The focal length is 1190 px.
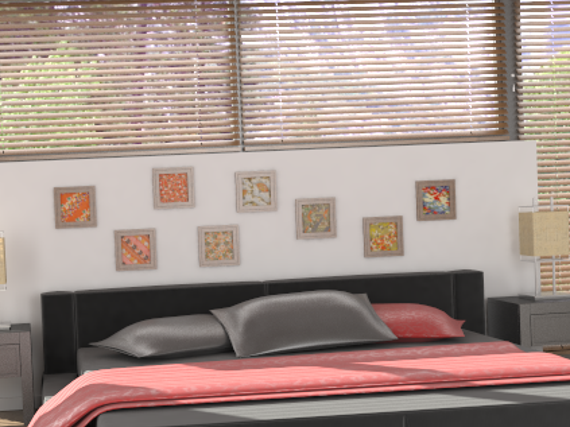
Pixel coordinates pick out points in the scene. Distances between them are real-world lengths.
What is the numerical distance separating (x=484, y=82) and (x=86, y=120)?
2.12 metres

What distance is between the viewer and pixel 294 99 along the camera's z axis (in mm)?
6238

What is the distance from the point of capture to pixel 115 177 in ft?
18.9

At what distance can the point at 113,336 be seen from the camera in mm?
5169

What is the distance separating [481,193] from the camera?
615cm

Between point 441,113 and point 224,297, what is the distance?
1598 mm

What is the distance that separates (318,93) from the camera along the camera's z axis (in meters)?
6.25

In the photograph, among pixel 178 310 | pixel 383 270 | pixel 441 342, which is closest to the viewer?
pixel 441 342

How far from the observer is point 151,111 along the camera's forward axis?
20.0ft

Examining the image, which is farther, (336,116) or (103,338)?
(336,116)

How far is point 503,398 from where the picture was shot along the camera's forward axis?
3.86 metres

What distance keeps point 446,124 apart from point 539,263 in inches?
34.6

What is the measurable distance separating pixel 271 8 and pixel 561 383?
9.43ft

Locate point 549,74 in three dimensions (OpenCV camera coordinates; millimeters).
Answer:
(1382, -729, 6531)

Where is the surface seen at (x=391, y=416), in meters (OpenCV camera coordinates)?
(0.32, 0.62, 3.67)

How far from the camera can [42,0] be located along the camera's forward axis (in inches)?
237

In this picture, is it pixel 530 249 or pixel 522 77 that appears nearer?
pixel 530 249

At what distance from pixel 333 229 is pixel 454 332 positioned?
951 mm

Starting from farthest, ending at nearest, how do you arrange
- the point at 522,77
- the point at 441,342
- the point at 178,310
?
the point at 522,77, the point at 178,310, the point at 441,342

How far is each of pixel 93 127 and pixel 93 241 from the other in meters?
0.64

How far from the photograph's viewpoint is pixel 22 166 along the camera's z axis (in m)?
5.67

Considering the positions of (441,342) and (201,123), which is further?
(201,123)

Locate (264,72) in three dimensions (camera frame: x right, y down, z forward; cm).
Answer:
(-11, -73, 621)
